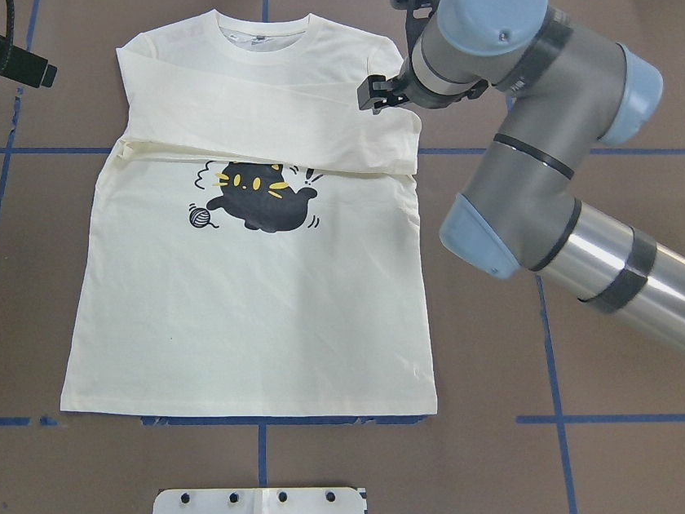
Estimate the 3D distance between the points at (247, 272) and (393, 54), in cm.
44.3
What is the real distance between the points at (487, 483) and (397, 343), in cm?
20.5
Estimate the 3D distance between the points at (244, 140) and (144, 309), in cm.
30.0
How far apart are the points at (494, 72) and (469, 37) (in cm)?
4.9
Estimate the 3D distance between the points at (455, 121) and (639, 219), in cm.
31.1
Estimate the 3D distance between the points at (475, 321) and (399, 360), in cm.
12.4
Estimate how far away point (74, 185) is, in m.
0.87
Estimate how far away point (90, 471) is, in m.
0.73
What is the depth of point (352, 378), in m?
0.78
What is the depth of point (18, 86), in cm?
93.5
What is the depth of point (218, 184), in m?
0.88
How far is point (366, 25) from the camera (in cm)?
98.2
